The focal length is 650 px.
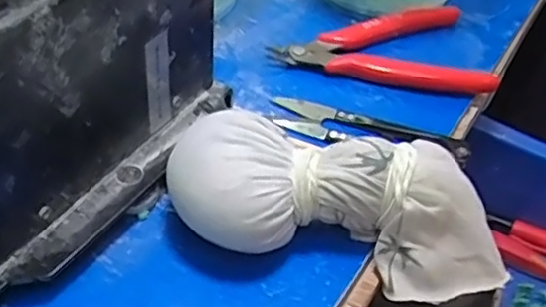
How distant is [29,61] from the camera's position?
20.7 centimetres

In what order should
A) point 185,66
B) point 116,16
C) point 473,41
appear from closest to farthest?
point 116,16 → point 185,66 → point 473,41

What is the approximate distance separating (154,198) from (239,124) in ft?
0.18

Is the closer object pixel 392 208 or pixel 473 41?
pixel 392 208

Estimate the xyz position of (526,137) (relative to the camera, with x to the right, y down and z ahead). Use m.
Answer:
(0.166, -0.010, 0.432)

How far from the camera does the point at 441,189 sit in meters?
0.27

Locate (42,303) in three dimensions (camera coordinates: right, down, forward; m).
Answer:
(-0.092, 0.060, 0.252)

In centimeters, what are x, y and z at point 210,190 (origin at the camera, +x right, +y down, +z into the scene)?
(-2.4, 1.4, 24.8)

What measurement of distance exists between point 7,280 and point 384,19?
0.849 ft

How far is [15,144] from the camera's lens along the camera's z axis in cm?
22.4

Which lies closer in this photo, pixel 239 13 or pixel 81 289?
pixel 81 289

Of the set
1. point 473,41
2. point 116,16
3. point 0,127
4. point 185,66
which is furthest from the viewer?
point 473,41

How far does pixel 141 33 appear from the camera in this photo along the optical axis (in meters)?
0.26

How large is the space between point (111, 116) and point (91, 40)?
1.87 inches

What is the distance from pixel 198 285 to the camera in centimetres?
26.5

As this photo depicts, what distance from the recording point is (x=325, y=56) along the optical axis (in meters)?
0.37

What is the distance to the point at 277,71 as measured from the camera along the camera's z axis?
0.37 meters

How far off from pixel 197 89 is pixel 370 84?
0.10m

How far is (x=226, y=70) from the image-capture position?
36.9 centimetres

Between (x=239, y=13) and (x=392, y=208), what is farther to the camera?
(x=239, y=13)

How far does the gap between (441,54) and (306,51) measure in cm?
8.2

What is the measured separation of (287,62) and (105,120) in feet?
0.44

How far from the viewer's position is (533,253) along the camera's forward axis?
0.46 m
